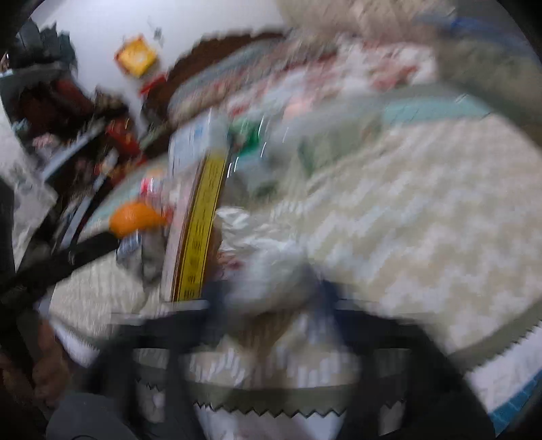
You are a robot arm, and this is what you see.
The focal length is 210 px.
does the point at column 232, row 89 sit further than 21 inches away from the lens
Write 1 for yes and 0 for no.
1
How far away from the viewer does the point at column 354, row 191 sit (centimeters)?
Depth: 17.9 centimeters.
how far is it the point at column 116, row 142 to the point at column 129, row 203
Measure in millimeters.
Around 1938 millimeters, point to point.
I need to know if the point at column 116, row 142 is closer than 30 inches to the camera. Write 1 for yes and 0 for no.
0
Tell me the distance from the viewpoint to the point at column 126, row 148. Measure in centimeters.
The point at column 126, row 148 sits about 156.2 centimeters away.
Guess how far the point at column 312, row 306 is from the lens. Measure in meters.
Roughly 0.129 meters from the viewpoint.
